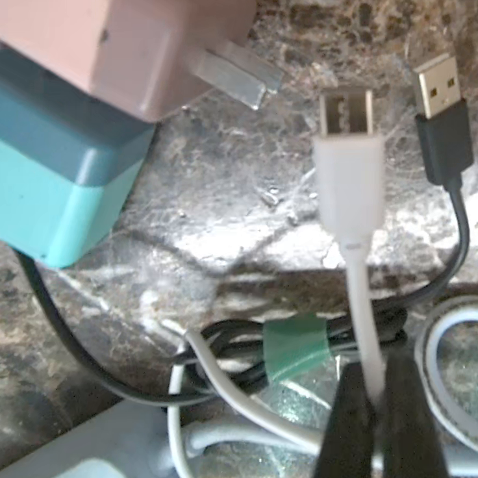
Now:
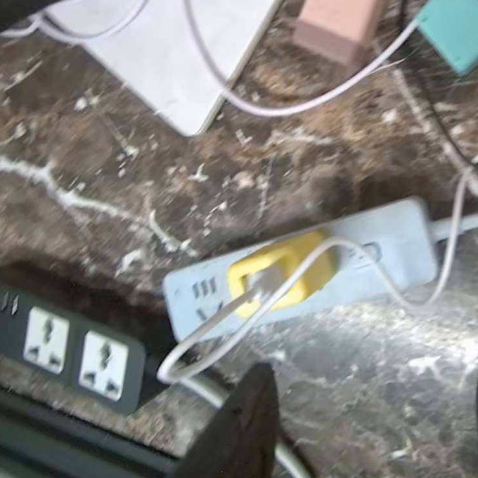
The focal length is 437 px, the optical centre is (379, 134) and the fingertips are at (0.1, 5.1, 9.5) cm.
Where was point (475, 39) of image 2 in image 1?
[54, 219]
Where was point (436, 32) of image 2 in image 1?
out of view
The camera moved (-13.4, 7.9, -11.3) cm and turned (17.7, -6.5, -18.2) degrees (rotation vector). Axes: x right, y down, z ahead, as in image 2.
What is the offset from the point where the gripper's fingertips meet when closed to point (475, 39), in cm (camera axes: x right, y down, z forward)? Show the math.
In image 1: (54, 219)
Lens distortion: small
Corrected for the turn = (54, 219) rotated by (-17.7, 6.5, 18.2) degrees = (74, 254)
Parallax in x = 74 - 475 = -401 px
Pixels from centre = 74 - 379 = -305 px
Depth = (focal length * move right - pixels from centre * move ahead) / parallax = (437 * (-13.4) - (-305) * (-11.3)) / (-401) = (-5855.8 - 3446.5) / (-401) = -9302.3 / (-401) = 23.2 cm
Right of the camera: about 5.1 cm
Down from the camera: about -4.7 cm
Offset = (right, down, depth) - fingertips = (5.1, -4.7, 23.2) - (0.1, 5.1, 9.5) = (5.0, -9.8, 13.7) cm
Between the fingers? no
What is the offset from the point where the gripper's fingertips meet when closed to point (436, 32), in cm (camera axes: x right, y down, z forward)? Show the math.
In image 1: out of view, so can't triangulate
Depth by eye: about 23.8 cm
Right of the camera: about 3.1 cm
Down from the camera: about -5.2 cm
Offset = (right, down, depth) - fingertips = (3.1, -5.2, 23.8) - (0.1, 5.1, 9.5) = (3.0, -10.3, 14.3) cm
Between the fingers? no
